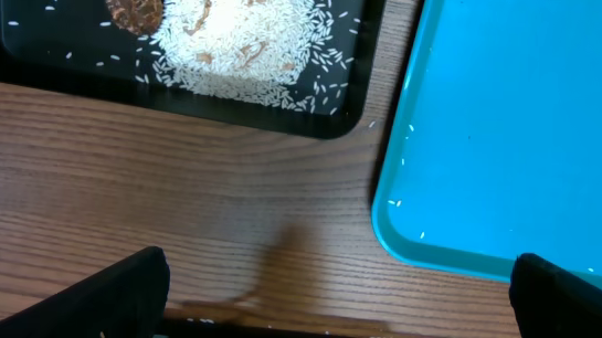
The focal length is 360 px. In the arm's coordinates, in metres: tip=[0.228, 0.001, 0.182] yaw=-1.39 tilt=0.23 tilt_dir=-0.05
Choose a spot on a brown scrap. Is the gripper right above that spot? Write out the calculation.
Brown scrap: at (209, 4)
Spot straight below the gripper: (327, 134)
Error right in the picture ≈ -0.081 m
Error up in the picture ≈ 0.088 m
Picture right, in the arm's axes = (cos(yaw), sin(yaw)) = (cos(-1.39), sin(-1.39)) = (0.180, -0.984)
Picture up, in the arm's axes = (-sin(yaw), cos(yaw)) = (0.984, 0.180)
Move = error right · picture right + error up · picture up = -0.081 · (0.180, -0.984) + 0.088 · (0.984, 0.180) = (0.072, 0.096) m
New position = tip + move = (0.228, 0.001) + (0.072, 0.096) = (0.300, 0.097) m
Distance to move = √(0.072² + 0.096²) = 0.120 m
Lined up (within 0.02 m)? 0.120 ≥ 0.02, so no
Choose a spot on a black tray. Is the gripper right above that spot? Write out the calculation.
Black tray: at (27, 62)
Spot straight below the gripper: (327, 134)
Error right in the picture ≈ -0.216 m
Error up in the picture ≈ 0.048 m
Picture right, in the arm's axes = (cos(yaw), sin(yaw)) = (cos(-1.39), sin(-1.39)) = (0.180, -0.984)
Picture up, in the arm's axes = (-sin(yaw), cos(yaw)) = (0.984, 0.180)
Move = error right · picture right + error up · picture up = -0.216 · (0.180, -0.984) + 0.048 · (0.984, 0.180) = (0.008, 0.221) m
New position = tip + move = (0.228, 0.001) + (0.008, 0.221) = (0.236, 0.222) m
Distance to move = √(0.008² + 0.221²) = 0.221 m
Lined up (within 0.02 m)? 0.221 ≥ 0.02, so no
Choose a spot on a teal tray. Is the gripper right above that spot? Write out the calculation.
Teal tray: at (540, 159)
Spot straight below the gripper: (327, 134)
Error right in the picture ≈ 0.177 m
Error up in the picture ≈ -0.026 m
Picture right, in the arm's axes = (cos(yaw), sin(yaw)) = (cos(-1.39), sin(-1.39)) = (0.180, -0.984)
Picture up, in the arm's axes = (-sin(yaw), cos(yaw)) = (0.984, 0.180)
Move = error right · picture right + error up · picture up = 0.177 · (0.180, -0.984) + (-0.026) · (0.984, 0.180) = (0.006, -0.179) m
New position = tip + move = (0.228, 0.001) + (0.006, -0.179) = (0.234, -0.178) m
Distance to move = √(0.006² + (-0.179)²) = 0.179 m
Lined up (within 0.02 m)? 0.179 ≥ 0.02, so no
